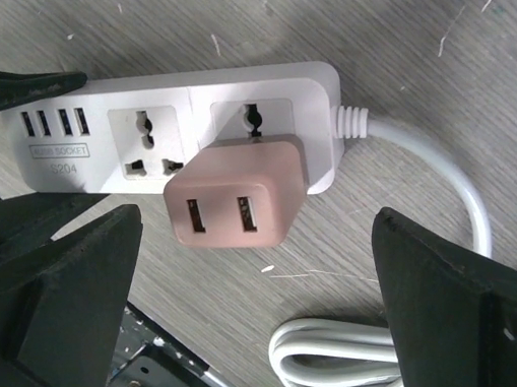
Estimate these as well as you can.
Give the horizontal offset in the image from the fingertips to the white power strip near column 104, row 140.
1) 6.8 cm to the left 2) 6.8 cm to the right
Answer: 1)
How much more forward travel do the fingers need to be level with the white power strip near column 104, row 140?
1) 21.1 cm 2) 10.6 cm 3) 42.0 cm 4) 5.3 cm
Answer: 4)
